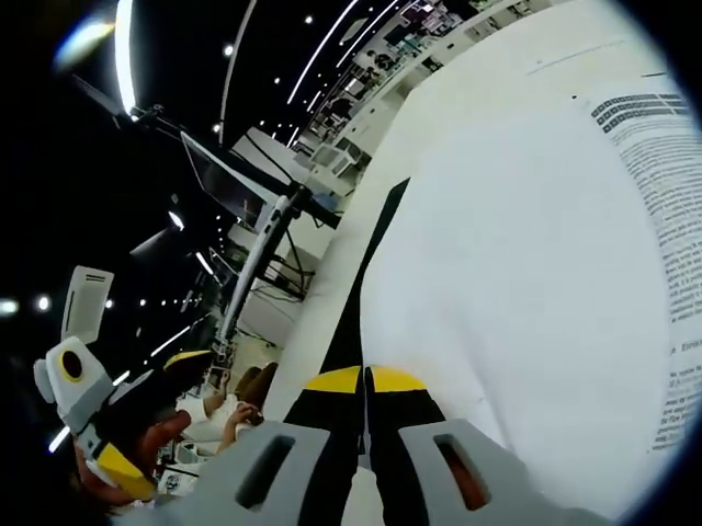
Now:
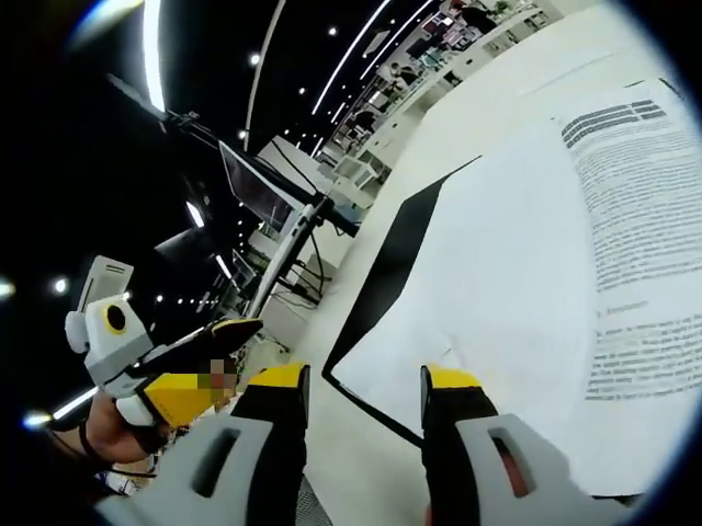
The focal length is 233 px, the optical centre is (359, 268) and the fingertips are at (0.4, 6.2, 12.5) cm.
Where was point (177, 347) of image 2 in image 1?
[137, 386]
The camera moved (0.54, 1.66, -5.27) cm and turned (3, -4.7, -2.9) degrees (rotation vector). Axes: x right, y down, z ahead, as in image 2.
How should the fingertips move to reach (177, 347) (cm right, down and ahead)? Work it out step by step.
In image 1: (137, 386)
Lens distortion: too large to triangulate
Estimated depth ≈ 15.2 cm
Right of the camera ≈ -16.4 cm
Down from the camera ≈ 7.2 cm
Offset = (right, down, depth) - fingertips = (-16.4, 7.2, 15.2) - (0.4, 6.2, 12.5) = (-16.8, 1.0, 2.7) cm
Between the fingers? no
